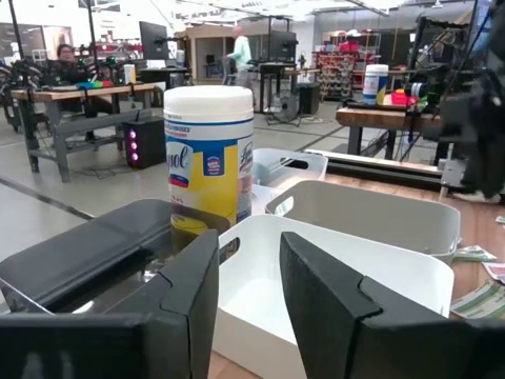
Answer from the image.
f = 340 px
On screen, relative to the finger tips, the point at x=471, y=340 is lower.
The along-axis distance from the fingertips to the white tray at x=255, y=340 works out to 11.2 cm.
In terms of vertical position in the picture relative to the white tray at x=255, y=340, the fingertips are further up.
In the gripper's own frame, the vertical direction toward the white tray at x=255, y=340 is down.
